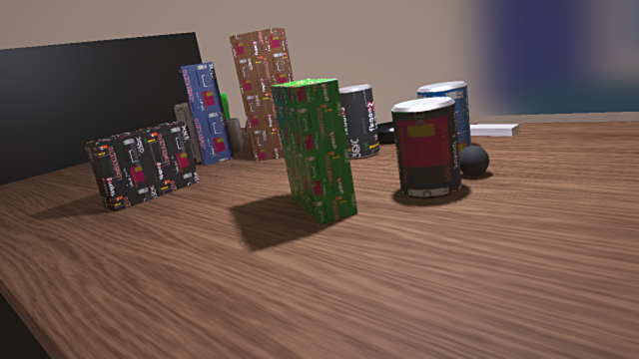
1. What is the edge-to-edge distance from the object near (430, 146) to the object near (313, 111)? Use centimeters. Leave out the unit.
6.9
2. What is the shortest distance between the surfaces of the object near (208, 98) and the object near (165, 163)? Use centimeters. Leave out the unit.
10.8
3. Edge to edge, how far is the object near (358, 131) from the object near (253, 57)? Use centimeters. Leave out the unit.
11.0
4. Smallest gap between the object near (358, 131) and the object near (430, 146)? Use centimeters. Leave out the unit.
18.5
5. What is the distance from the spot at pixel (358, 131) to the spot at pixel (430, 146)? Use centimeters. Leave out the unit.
25.9
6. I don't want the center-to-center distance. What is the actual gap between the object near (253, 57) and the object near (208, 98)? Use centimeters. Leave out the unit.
6.9
